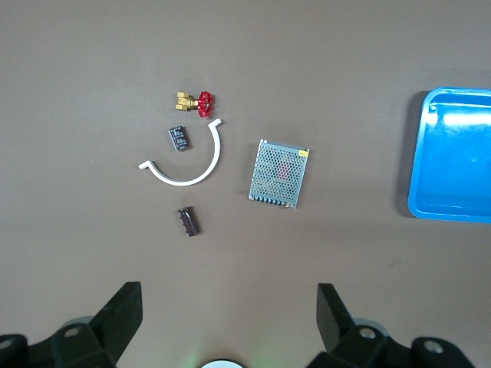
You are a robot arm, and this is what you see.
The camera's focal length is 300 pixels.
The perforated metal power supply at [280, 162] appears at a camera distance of 59.8cm.
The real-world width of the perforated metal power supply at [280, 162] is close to 10.0cm.
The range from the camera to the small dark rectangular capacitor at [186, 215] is 63.8cm.
